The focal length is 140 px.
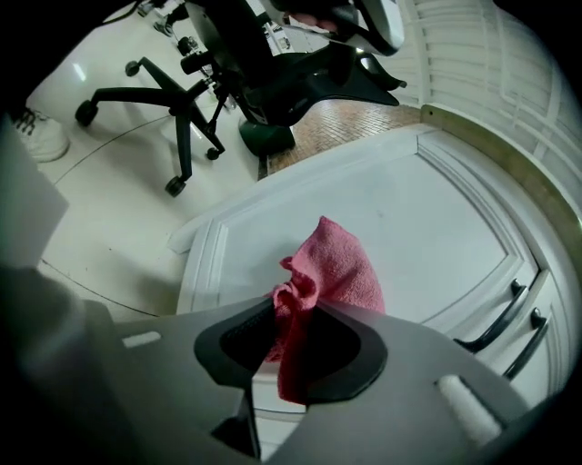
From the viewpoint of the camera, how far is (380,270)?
4.14 inches

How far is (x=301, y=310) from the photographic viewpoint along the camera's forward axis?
3.68 inches

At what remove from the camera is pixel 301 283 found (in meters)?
0.105

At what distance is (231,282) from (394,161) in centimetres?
28.8

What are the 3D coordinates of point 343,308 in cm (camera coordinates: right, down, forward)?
(3.4, 5.3, 8.2)

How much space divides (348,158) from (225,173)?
0.785m

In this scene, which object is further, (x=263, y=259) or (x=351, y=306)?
(x=263, y=259)

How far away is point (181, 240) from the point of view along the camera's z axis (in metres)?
0.302

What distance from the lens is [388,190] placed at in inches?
5.72

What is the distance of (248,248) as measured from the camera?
181 mm

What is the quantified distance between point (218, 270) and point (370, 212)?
0.212m

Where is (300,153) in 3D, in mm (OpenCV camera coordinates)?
(82, -822, 1359)

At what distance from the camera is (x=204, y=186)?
0.546m

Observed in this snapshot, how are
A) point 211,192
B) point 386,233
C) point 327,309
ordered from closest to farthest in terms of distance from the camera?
point 327,309, point 386,233, point 211,192

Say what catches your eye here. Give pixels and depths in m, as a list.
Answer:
- door panel [418,210]: 0.117 m
- cloth [336,270]: 0.112 m

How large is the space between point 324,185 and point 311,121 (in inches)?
99.96

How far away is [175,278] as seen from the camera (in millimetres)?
299

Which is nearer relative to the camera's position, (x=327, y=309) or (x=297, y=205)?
(x=327, y=309)
